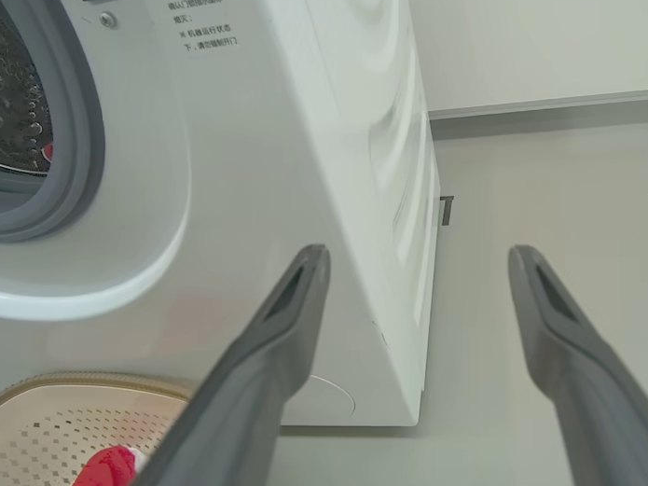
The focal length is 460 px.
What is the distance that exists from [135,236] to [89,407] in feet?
0.772

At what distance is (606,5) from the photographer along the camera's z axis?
2.120 ft

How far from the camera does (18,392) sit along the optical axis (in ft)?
1.609

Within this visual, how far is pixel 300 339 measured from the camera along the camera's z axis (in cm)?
9.0

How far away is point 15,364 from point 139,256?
242 millimetres

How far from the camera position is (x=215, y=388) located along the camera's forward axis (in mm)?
78

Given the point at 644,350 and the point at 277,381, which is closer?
the point at 277,381

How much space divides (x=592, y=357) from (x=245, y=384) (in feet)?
0.202

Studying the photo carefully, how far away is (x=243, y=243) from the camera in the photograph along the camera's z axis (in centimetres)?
32.4

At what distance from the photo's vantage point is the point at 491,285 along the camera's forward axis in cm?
59.6

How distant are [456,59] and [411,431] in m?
0.609

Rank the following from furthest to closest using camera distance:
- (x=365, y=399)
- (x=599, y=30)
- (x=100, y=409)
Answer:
(x=599, y=30), (x=100, y=409), (x=365, y=399)

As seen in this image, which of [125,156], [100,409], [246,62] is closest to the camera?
[246,62]

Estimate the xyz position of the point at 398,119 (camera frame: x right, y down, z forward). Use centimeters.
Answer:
(8.2, -13.8, 49.9)

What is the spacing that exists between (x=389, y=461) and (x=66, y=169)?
0.379 meters

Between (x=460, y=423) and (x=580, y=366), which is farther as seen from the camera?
(x=460, y=423)

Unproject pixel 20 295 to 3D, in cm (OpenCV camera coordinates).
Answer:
(-26.6, 4.6, 44.9)

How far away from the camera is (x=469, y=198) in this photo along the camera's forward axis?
2.462ft

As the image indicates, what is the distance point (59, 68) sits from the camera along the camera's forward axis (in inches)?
11.19

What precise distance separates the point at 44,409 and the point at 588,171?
813mm

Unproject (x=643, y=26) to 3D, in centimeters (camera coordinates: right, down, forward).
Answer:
(50.2, -34.6, 64.9)

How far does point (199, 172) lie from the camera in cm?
29.2

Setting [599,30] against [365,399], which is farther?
[599,30]
